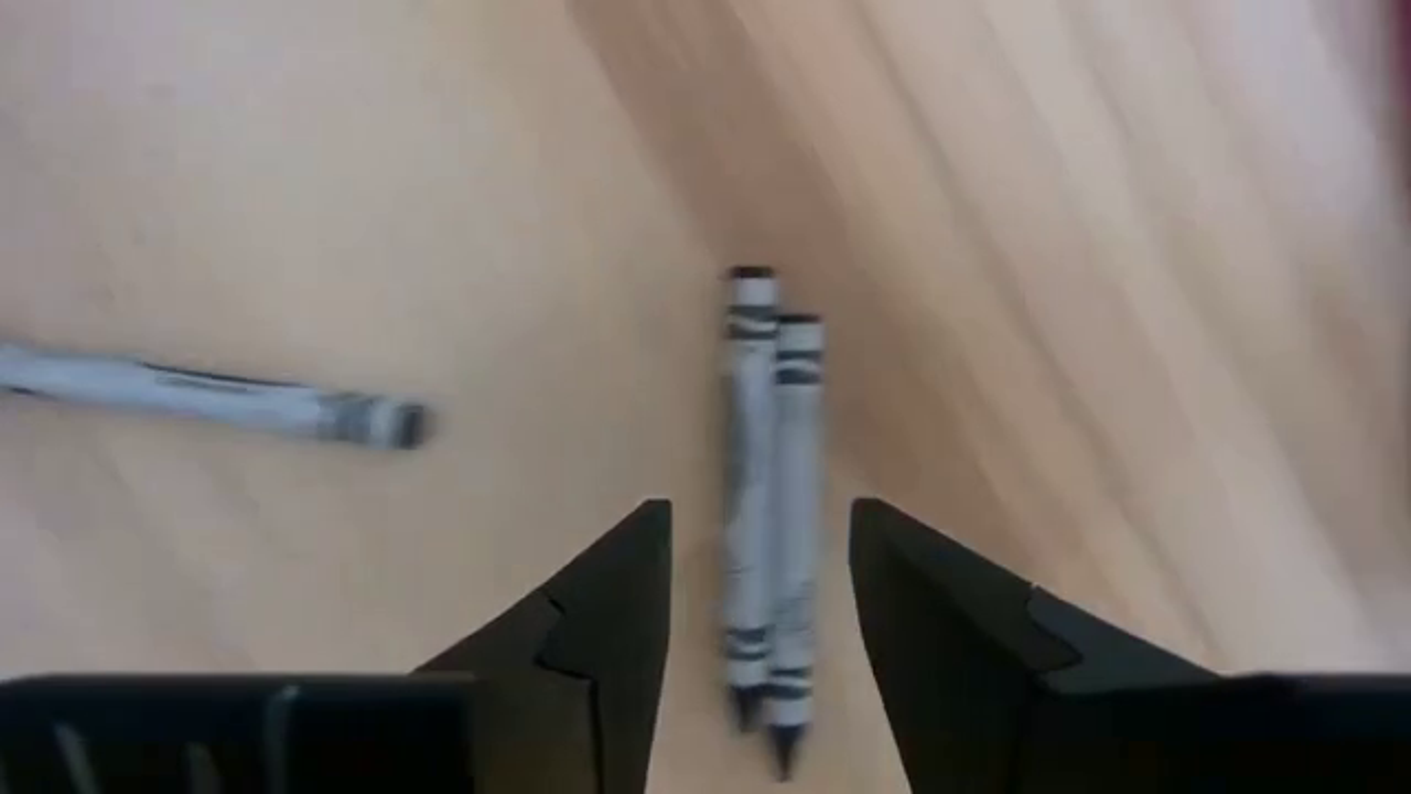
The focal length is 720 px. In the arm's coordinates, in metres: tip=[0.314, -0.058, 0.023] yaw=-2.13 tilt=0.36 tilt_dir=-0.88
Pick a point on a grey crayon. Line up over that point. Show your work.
Grey crayon: at (292, 409)
Going straight down, the gripper lands at: (741, 496)
Gap right in the image ≈ -0.081 m
Gap up in the image ≈ 0.016 m
Image right, in the arm's axes = (cos(yaw), sin(yaw)) = (cos(-2.13), sin(-2.13)) = (-0.531, -0.848)
Image up, in the arm's axes = (-sin(yaw), cos(yaw)) = (0.848, -0.531)
Move = gap right × image right + gap up × image up = -0.081 × (-0.531, -0.848) + 0.016 × (0.848, -0.531) = (0.057, 0.060) m
Target = tip + move = (0.314, -0.058) + (0.057, 0.060) = (0.371, 0.002) m
Length of the move = √(0.057² + 0.060²) = 0.083 m
Already lined up (within 0.02 m)? 0.083 ≥ 0.02, so no
